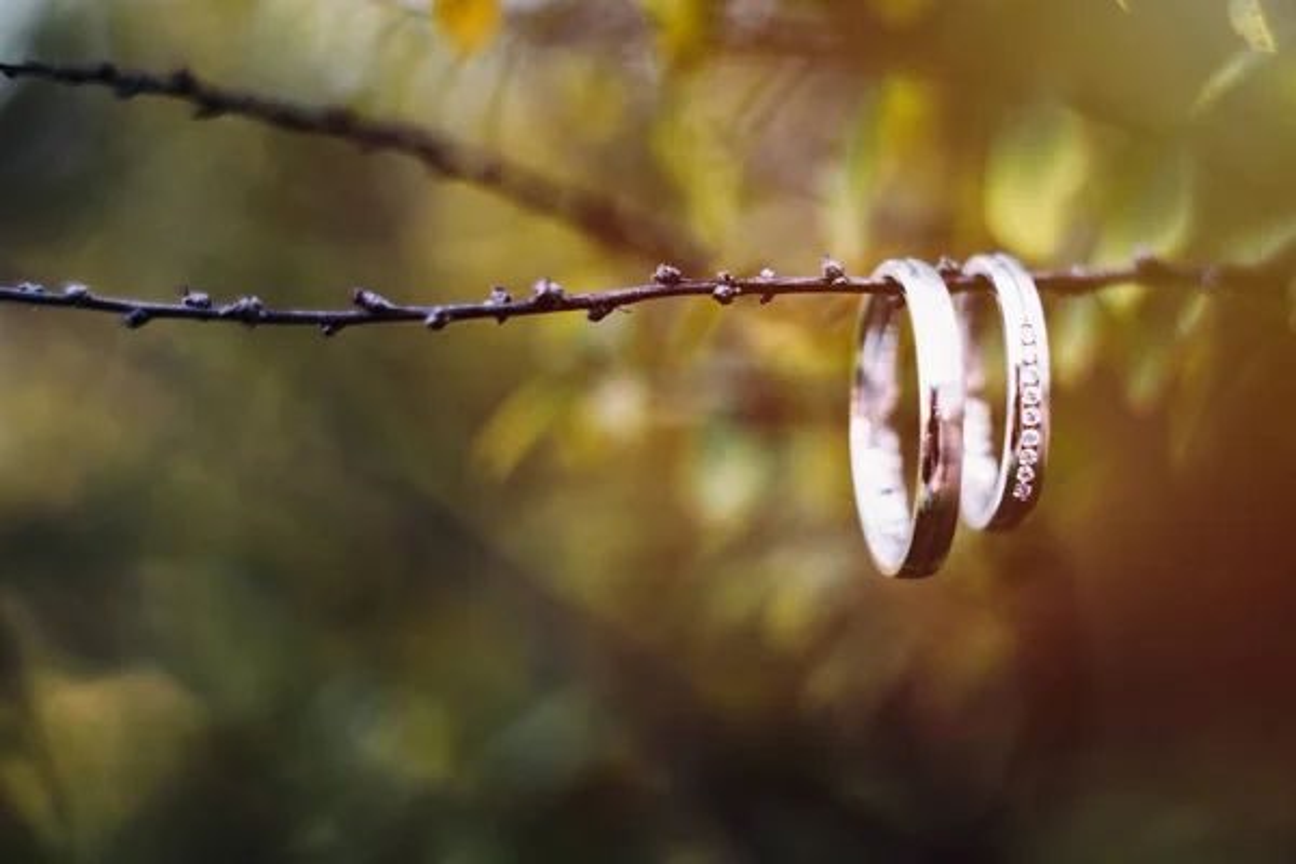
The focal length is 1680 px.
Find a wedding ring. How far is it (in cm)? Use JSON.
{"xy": [936, 424], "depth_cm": 10.8}
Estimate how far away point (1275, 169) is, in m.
0.133
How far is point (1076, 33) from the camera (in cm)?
14.3
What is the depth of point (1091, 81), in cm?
14.1
